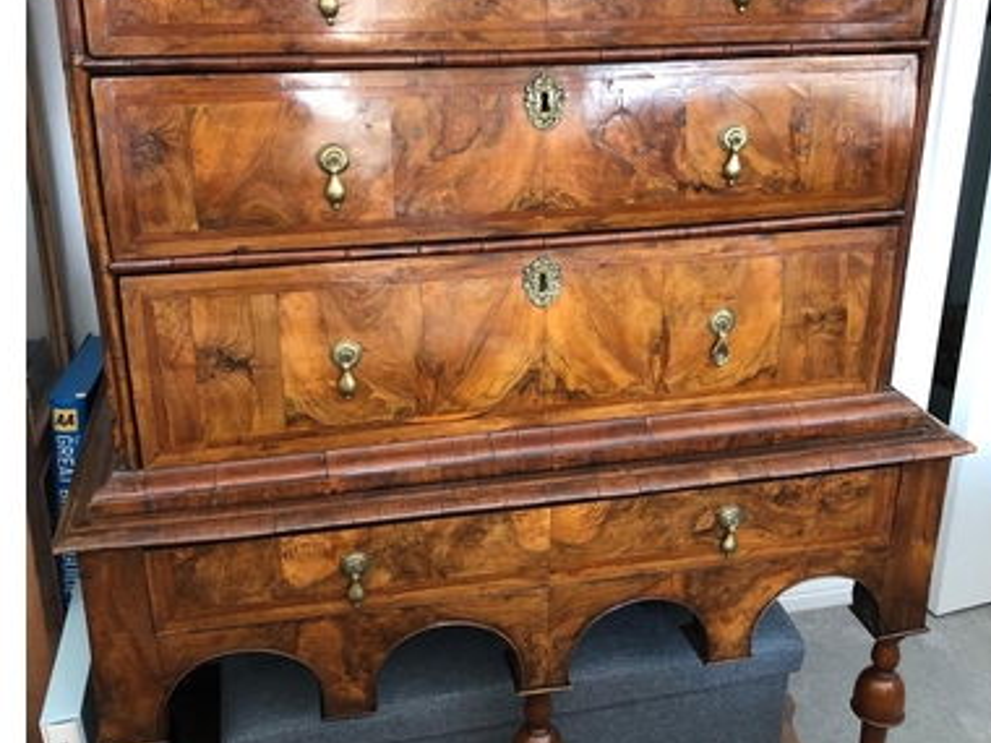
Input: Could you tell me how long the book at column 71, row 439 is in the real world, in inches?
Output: 13.5 in.
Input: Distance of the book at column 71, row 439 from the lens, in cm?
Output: 187.5 cm.
